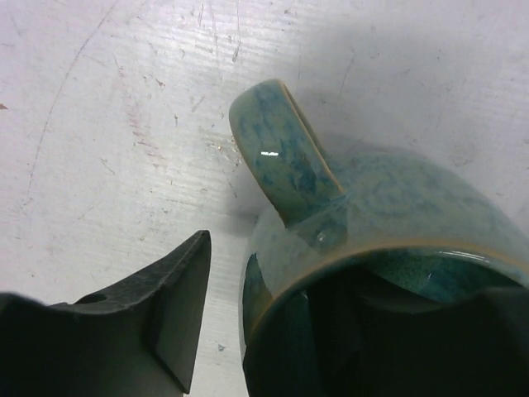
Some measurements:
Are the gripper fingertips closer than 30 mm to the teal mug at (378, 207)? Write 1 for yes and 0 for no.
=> 0
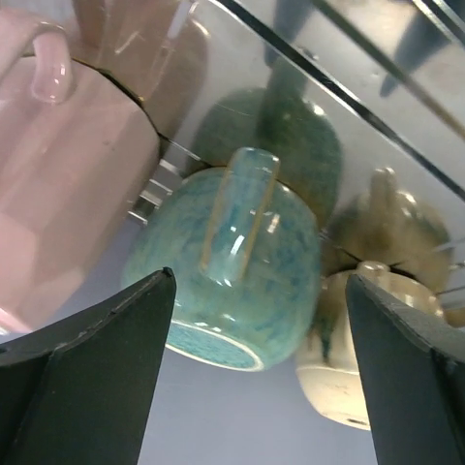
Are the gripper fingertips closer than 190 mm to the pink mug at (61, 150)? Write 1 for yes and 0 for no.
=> 1
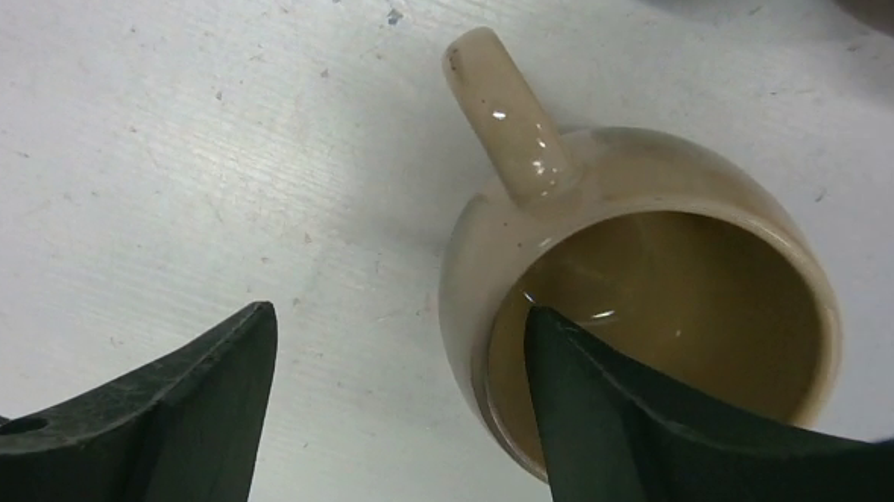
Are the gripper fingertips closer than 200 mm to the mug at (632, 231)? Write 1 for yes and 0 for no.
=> 1
